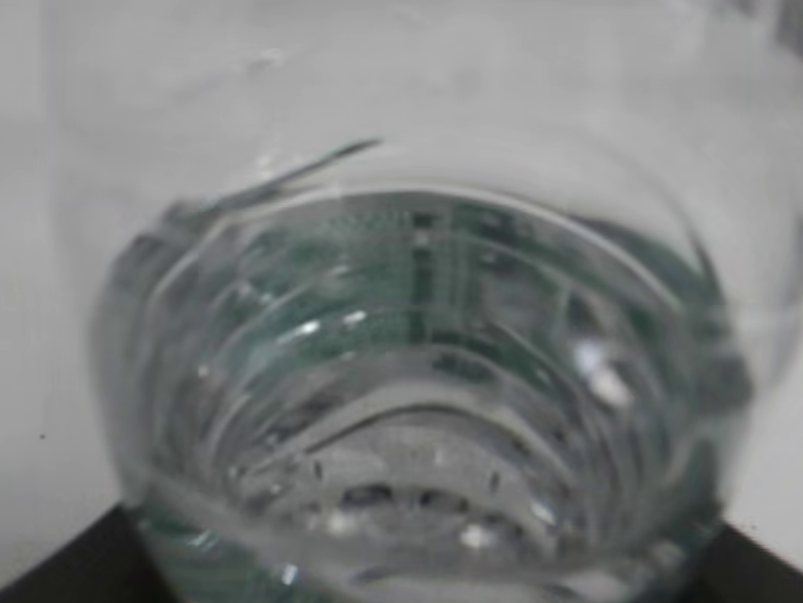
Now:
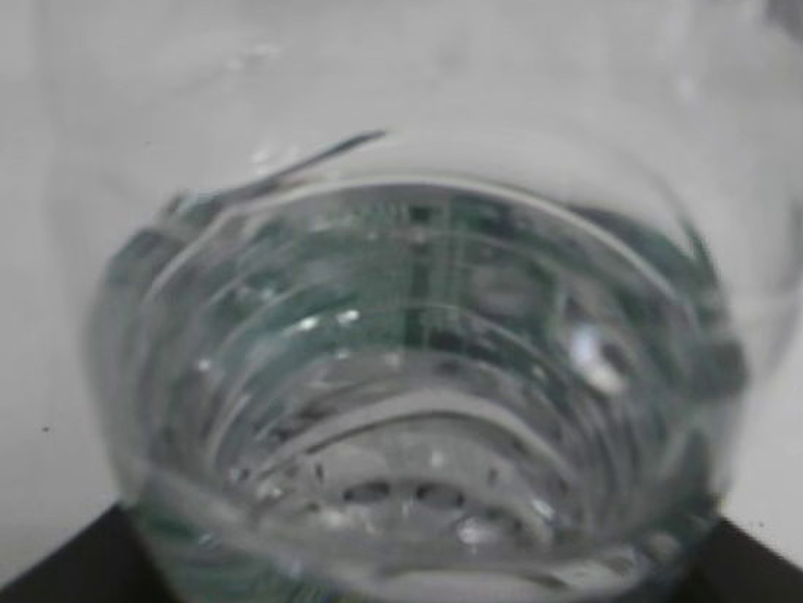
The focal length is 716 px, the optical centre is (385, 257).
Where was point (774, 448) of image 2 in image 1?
[756, 466]
